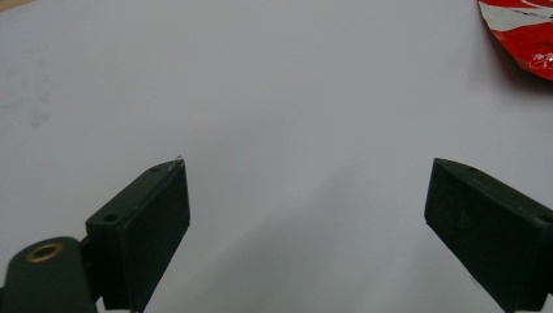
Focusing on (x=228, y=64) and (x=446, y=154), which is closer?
(x=446, y=154)

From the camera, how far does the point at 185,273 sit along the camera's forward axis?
130 millimetres

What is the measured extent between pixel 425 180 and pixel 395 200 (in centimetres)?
2.2

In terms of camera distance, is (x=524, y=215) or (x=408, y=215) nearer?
(x=524, y=215)

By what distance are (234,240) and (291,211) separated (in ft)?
0.105

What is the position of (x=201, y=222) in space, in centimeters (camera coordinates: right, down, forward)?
(-3.9, 3.4, 14.5)

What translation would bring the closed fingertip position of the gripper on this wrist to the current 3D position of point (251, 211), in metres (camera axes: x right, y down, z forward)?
(-0.023, 0.021, 0.033)

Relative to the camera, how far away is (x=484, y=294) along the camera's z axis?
12.0 centimetres

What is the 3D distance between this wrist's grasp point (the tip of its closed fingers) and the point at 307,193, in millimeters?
41

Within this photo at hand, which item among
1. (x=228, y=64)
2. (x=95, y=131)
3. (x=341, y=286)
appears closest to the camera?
(x=341, y=286)

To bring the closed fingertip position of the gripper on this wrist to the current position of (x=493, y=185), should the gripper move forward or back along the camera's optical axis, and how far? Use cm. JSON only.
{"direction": "back", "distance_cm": 3.8}

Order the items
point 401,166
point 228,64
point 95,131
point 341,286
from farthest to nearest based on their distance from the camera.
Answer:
point 228,64
point 95,131
point 401,166
point 341,286

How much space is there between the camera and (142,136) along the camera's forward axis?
0.589 ft

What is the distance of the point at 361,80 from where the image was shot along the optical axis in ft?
0.661

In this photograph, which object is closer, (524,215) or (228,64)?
(524,215)

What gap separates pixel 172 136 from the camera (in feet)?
0.586

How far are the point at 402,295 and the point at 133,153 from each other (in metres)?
0.163

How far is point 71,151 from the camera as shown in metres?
0.174

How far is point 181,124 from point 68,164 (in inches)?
2.77

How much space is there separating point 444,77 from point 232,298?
0.646 ft

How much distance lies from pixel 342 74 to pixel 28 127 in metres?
0.218

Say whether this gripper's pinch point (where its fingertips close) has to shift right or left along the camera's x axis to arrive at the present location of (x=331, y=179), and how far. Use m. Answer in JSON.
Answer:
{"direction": "right", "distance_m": 0.021}

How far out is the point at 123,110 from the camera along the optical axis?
7.64 inches

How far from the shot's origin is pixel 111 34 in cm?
24.9

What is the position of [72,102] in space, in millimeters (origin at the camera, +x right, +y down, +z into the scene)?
(-146, -39, 200)

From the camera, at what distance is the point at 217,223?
0.472 feet

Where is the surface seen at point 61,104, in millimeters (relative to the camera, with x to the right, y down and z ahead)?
(-153, -37, 199)
